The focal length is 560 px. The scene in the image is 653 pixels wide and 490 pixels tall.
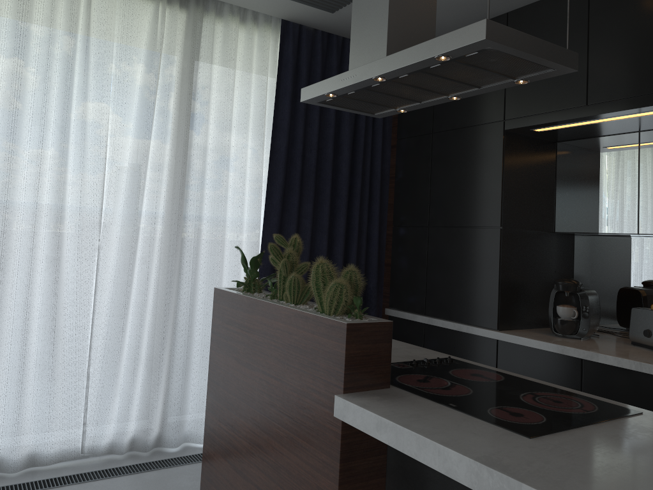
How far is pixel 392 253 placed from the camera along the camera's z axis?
389 centimetres

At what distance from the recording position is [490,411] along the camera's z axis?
158 centimetres

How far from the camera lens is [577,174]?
3250 millimetres

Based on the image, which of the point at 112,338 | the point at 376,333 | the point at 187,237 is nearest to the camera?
the point at 376,333

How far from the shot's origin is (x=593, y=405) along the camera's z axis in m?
1.70

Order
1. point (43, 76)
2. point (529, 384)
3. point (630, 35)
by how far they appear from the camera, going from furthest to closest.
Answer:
1. point (43, 76)
2. point (630, 35)
3. point (529, 384)

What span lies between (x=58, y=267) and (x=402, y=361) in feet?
5.84

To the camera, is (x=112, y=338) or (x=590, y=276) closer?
(x=112, y=338)

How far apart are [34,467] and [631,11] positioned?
3.61 m

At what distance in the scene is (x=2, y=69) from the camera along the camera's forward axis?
107 inches

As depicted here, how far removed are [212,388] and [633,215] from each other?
90.6 inches

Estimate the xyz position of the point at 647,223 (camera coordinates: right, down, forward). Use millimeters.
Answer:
(1662, -113, 2919)

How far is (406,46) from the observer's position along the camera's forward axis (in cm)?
215

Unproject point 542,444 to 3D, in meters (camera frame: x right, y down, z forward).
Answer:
(0.50, 0.46, 1.36)

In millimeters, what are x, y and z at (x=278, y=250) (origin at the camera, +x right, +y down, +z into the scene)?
(-180, 20, 2131)

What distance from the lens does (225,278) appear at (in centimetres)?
340

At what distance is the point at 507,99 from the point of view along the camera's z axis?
3.09 m

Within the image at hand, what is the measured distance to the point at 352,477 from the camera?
172 centimetres

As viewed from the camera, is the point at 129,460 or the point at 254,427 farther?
the point at 129,460

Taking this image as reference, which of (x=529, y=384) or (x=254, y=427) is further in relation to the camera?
(x=254, y=427)

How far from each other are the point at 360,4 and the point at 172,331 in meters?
2.03

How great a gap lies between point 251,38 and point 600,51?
195 cm

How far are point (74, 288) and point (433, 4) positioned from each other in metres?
2.21
